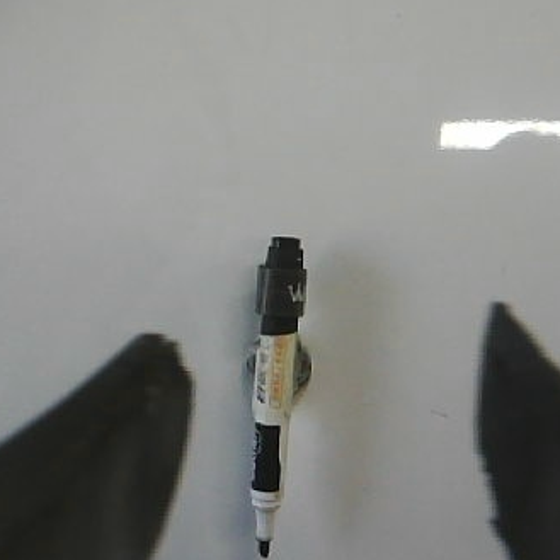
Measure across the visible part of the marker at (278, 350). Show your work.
True size ≈ 13.0 cm
Opposite edges: (272, 540), (283, 237)
Apparent size = √((283 − 272)² + (540 − 237)²) = 303 px
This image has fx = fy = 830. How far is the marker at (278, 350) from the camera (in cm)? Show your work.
Distance from the camera = focal length × true size / apparent size = 830 × 13.0 / 303 = 35.6 cm
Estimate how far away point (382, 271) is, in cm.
38.0
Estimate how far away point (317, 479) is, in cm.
38.2
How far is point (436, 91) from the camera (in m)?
0.379
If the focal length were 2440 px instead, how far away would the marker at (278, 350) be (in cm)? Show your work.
Distance from the camera = focal length × true size / apparent size = 2440 × 13.0 / 303 = 104.7 cm
